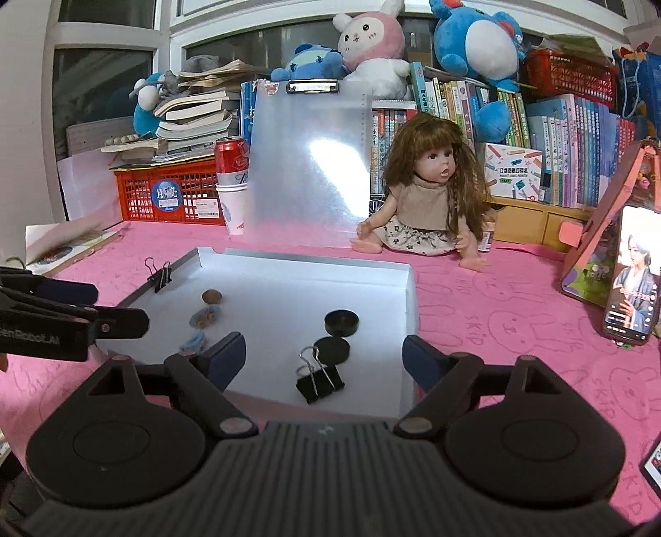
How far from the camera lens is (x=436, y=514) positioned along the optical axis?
3.3cm

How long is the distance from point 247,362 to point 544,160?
1.960 ft

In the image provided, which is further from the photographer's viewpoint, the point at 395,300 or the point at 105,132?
the point at 105,132

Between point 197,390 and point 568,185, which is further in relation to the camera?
point 568,185

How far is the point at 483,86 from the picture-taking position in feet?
1.58

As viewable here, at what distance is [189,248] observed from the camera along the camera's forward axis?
0.52 meters

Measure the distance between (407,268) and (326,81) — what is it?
38.9 cm

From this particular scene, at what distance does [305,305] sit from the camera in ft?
1.13

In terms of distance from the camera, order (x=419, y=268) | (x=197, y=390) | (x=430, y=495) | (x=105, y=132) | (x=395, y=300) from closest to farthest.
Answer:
(x=430, y=495) → (x=197, y=390) → (x=395, y=300) → (x=419, y=268) → (x=105, y=132)

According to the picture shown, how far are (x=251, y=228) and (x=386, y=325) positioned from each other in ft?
1.10

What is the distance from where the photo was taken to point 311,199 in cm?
53.7

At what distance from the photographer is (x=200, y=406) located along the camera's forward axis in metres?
0.06

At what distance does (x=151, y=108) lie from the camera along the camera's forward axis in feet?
1.96

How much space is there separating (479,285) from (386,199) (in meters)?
0.22

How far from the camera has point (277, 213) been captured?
0.54m

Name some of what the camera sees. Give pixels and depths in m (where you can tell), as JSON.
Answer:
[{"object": "light blue clip", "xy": [194, 342], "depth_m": 0.271}, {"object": "shallow white tray", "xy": [409, 289]}, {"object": "black binder clip", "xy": [319, 383], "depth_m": 0.230}, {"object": "phone", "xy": [632, 277]}, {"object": "walnut", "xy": [212, 296], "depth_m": 0.341}, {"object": "upright clear clipboard", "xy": [310, 165]}]

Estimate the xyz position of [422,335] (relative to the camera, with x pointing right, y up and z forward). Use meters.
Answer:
(0.099, -0.075, 0.302)

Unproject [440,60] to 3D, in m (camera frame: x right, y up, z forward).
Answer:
(0.229, 0.407, 0.494)
